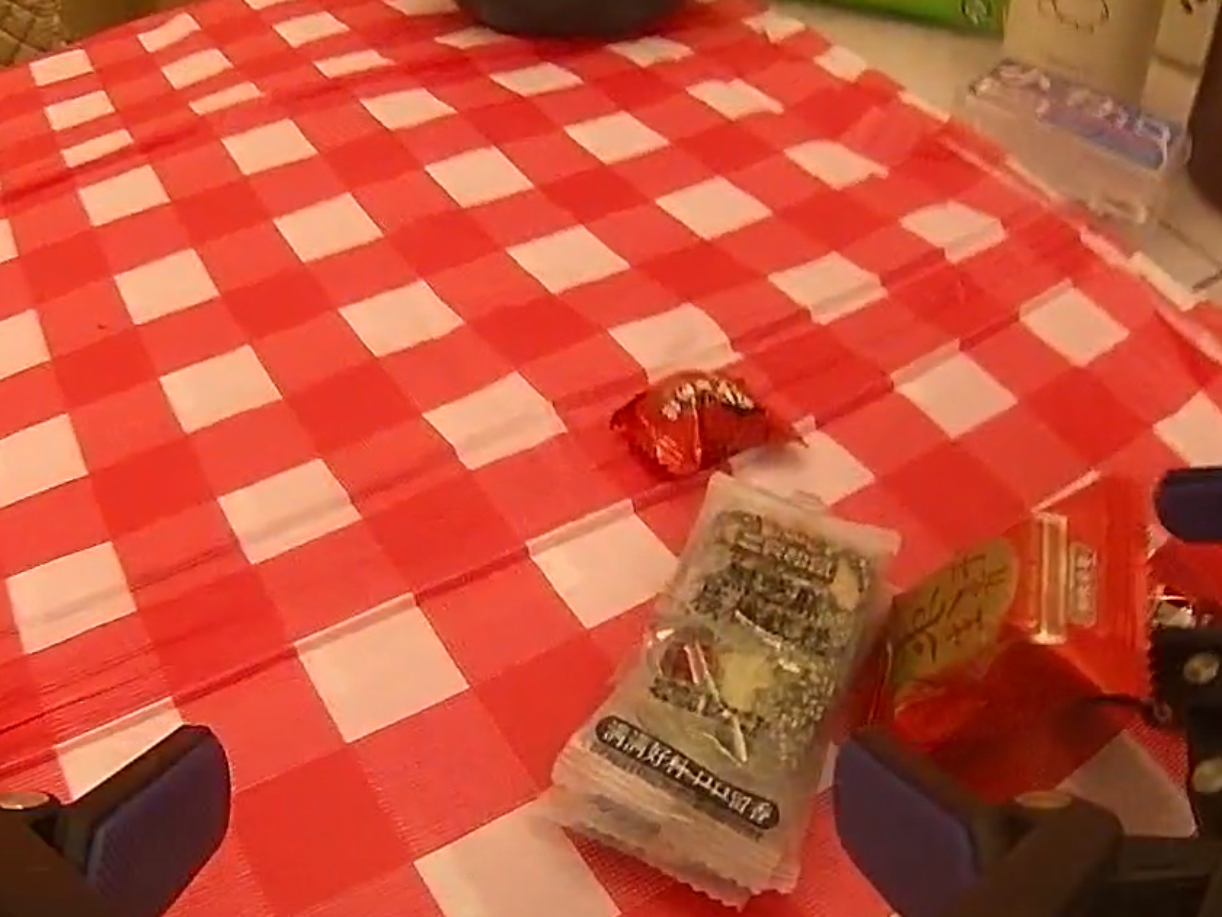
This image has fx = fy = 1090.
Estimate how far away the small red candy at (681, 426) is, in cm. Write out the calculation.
True span ~ 3.3 cm
Edges: (628, 449), (756, 396)
Span in the image = sqrt((756 - 628)**2 + (449 - 396)**2) = 139 px
Depth = focal length * true span / span in the image = 1090 * 3.3 / 139 = 25.9 cm
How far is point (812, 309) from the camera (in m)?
0.30
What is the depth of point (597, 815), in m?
0.19
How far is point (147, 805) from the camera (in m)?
0.12
